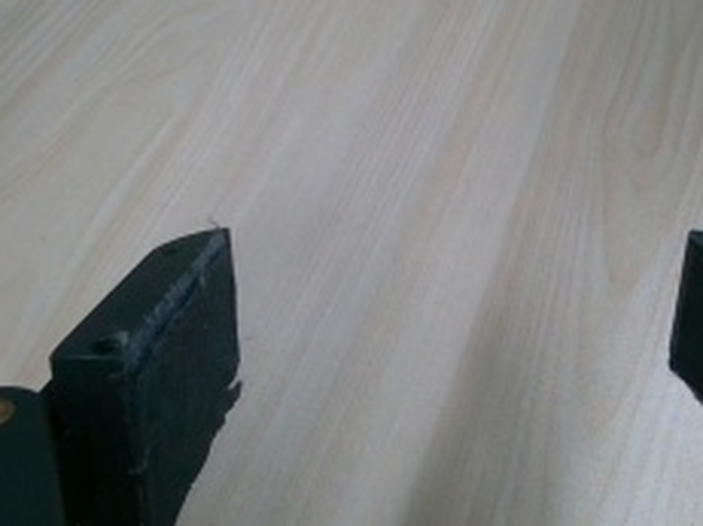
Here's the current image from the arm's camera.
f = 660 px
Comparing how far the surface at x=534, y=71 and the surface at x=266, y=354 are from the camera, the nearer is the surface at x=266, y=354.
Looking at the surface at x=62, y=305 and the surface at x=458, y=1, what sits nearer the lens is the surface at x=62, y=305.
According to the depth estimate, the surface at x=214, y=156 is 22.5 cm from the camera.
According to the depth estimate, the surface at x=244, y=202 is 21.4 cm from the camera.
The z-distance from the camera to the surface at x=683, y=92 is 22.5 cm.
